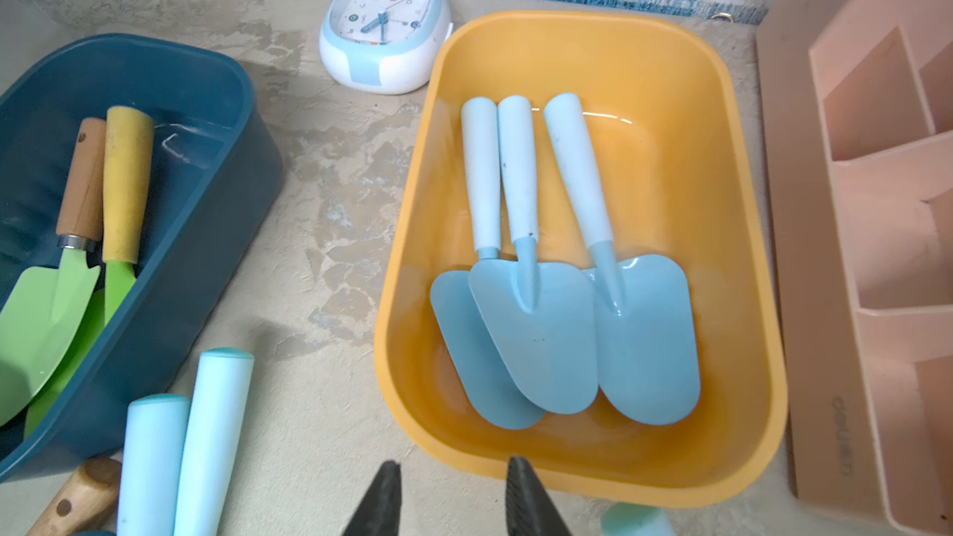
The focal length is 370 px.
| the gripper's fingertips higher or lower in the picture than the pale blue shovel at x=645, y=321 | lower |
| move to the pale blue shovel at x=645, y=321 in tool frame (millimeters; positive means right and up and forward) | 103, -20, 107 |
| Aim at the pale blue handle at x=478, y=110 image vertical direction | up |
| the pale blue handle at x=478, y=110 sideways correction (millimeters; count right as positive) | 15 |
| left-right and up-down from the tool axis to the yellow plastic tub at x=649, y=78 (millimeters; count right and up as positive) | 128, 90 |
